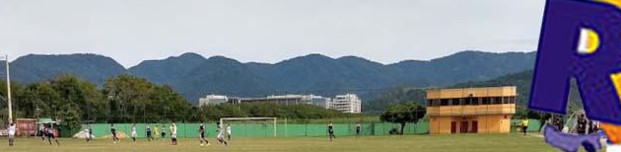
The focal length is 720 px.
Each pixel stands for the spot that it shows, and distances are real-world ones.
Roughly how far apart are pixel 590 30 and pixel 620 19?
7.2 inches

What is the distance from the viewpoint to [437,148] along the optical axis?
3420 cm

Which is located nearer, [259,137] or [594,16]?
[594,16]

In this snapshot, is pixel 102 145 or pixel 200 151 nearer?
pixel 200 151

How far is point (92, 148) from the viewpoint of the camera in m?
37.7

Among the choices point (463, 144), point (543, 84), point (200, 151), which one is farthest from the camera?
point (463, 144)

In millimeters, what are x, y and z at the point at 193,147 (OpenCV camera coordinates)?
(-6335, 3875, 38842)

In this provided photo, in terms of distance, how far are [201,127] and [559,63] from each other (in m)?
38.8

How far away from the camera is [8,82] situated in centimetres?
6930

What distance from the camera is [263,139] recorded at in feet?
204

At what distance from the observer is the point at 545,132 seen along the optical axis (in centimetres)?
418

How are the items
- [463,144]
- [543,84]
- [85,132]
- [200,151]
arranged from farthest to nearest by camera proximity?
[85,132] > [463,144] > [200,151] > [543,84]

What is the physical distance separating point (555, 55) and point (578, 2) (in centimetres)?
32

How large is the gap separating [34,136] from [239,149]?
4937cm

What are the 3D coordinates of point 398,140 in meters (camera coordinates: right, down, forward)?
(6.62, 4.86, 54.04)

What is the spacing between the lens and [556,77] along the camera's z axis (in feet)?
13.0

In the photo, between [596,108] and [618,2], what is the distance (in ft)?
1.96

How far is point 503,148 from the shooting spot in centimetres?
3261

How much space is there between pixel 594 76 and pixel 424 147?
107 feet

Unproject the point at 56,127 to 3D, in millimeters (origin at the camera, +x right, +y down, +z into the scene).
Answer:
(-27320, 5572, 76994)

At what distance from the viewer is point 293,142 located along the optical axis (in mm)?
49608

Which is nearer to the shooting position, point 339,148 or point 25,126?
point 339,148

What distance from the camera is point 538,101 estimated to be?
3.99 metres
